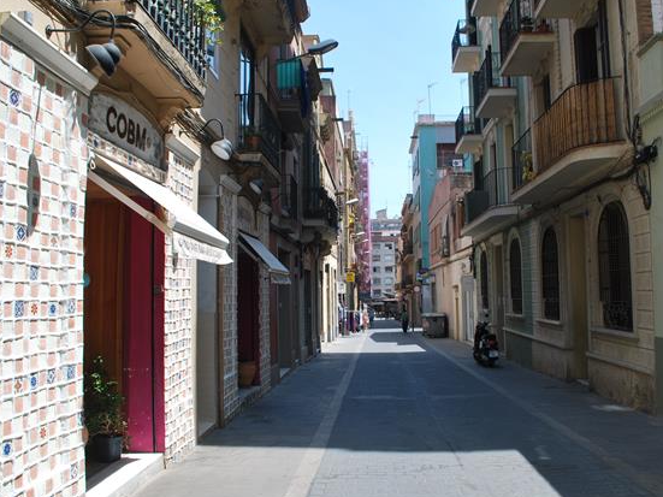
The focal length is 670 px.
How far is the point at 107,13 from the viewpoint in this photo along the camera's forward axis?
5.30 meters

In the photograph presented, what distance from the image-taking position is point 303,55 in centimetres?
1530

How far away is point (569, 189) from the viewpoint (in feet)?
44.2

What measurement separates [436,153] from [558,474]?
45.9 m

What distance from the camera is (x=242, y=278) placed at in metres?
13.0

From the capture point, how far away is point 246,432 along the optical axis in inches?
370

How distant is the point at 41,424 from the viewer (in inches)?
185

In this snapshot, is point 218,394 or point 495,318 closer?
point 218,394

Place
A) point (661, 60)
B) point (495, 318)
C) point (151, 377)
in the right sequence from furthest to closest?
point (495, 318)
point (661, 60)
point (151, 377)

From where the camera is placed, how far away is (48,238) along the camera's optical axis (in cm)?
485

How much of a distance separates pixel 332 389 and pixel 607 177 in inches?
270

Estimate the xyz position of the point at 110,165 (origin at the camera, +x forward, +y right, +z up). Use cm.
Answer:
(589, -193, 72)

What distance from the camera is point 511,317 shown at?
1968cm

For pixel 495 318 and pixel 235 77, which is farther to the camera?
pixel 495 318

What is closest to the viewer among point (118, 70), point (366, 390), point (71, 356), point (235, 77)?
point (71, 356)

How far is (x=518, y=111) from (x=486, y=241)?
20.2 ft

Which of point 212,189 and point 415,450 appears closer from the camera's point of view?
point 415,450

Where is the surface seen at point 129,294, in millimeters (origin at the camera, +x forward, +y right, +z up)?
(7342, -2195, -497)

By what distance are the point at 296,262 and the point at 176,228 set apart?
13.7 meters

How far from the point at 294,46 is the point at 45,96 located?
16.8 m

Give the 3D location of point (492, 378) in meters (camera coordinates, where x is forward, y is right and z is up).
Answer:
(15.48, 3.77, -3.04)

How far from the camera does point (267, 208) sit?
45.7ft

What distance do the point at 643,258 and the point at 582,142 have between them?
223cm
